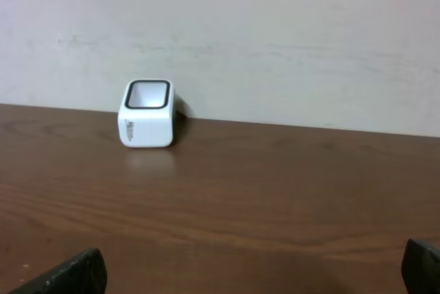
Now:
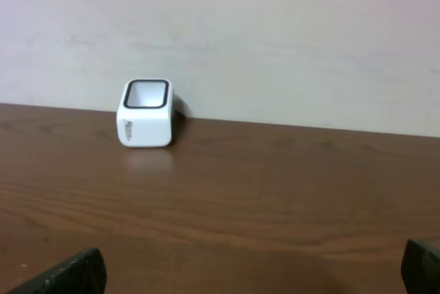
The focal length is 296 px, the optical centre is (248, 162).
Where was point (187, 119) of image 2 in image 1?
[188, 119]
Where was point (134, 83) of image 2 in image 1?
[135, 83]
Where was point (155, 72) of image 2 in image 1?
[155, 72]
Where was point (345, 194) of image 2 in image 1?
[346, 194]
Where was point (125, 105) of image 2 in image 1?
[127, 105]
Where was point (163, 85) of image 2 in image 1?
[164, 85]
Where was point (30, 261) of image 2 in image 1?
[32, 262]
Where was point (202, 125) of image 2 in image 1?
[203, 125]
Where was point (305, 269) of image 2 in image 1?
[307, 270]
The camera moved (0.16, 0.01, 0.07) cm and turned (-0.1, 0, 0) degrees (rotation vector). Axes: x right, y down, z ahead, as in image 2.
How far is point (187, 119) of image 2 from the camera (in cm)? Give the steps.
Match in image 1: (188, 119)
Lens distortion: small
Corrected for the turn = (188, 119) rotated by (0.1, 0, 0) degrees = (188, 118)
Shift in x = 188 - 187 = 1 px, too small to triangulate
Depth by eye ≈ 60.4 cm
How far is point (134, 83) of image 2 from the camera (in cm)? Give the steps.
Match in image 1: (135, 83)
Lens distortion: small
Corrected for the turn = (135, 83) rotated by (0.1, 0, 0) degrees = (135, 82)
Shift in x = 135 - 134 = 1 px, too small to triangulate
Depth by eye ≈ 50.7 cm
